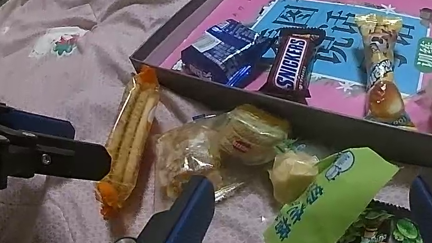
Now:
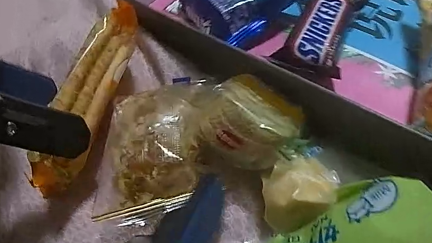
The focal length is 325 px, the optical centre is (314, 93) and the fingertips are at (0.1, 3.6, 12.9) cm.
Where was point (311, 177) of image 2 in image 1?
[300, 161]
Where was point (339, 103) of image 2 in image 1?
[312, 112]
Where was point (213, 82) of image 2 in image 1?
[224, 112]
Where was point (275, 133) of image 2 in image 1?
[271, 136]
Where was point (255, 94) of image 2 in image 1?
[253, 115]
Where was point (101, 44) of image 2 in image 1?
[134, 98]
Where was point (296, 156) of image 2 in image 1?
[288, 150]
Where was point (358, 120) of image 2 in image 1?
[325, 120]
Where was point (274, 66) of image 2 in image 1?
[263, 95]
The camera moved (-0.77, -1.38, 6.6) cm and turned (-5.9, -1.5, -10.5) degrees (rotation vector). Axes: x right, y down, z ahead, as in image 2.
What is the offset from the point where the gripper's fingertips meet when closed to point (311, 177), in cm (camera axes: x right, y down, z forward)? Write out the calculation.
In image 1: (300, 161)
Lens distortion: small
With the camera's turn undone = (300, 161) rotated by (5.9, 1.5, 10.5) degrees = (300, 124)
Shift in y = 124 - 177 = -53 px
Pixels from centre = 124 - 93 = 31 px
Depth = (focal length · move down - pixels from centre · move ahead) / shift = (325 · (-1.38) - 31 · 6.6) / (-53) = (-448.5 - 204.6) / (-53) = -653.1 / (-53) = 12.3 cm
Right of the camera = (x - centre x) · depth / focal length = (311 - 314) · 12.3 / 325 = -0.1 cm
Down from the camera = (y - centre y) · depth / focal length = (177 - 93) · 12.3 / 325 = 3.2 cm
Offset = (right, down, depth) - fingertips = (-0.1, 3.2, 12.3) - (0.1, 3.6, 12.9) = (-0.2, -0.4, -0.6) cm
Between the fingers? yes
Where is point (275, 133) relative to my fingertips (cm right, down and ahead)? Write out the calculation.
In image 1: (271, 136)
Lens distortion: small
With the camera's turn undone = (271, 136) rotated by (5.9, 1.5, 10.5) degrees = (276, 95)
Shift in y = 95 - 133 = -38 px
Pixels from centre = 95 - 93 = 2 px
Depth = (focal length · move down - pixels from centre · move ahead) / shift = (325 · (-1.38) - 2 · 6.6) / (-38) = (-448.5 - 13.2) / (-38) = -461.7 / (-38) = 12.2 cm
Right of the camera = (x - centre x) · depth / focal length = (275 - 314) · 12.2 / 325 = -1.5 cm
Down from the camera = (y - centre y) · depth / focal length = (133 - 93) · 12.2 / 325 = 1.5 cm
Offset = (right, down, depth) - fingertips = (-1.5, 1.5, 12.2) - (0.1, 3.6, 12.9) = (-1.6, -2.1, -0.7) cm
Between the fingers? no
